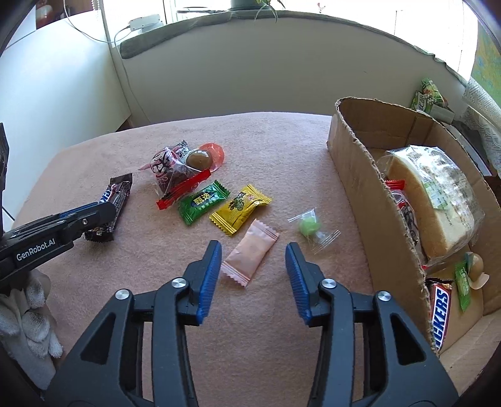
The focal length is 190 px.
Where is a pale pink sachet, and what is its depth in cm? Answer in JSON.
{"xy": [250, 254], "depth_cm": 13.4}
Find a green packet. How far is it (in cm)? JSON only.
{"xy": [203, 203], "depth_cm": 16.2}
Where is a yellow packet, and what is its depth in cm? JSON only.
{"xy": [240, 208], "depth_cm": 15.1}
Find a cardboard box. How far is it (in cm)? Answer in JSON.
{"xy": [353, 163], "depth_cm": 12.6}
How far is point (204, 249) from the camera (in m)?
0.140
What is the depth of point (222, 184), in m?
0.179
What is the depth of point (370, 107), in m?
0.163
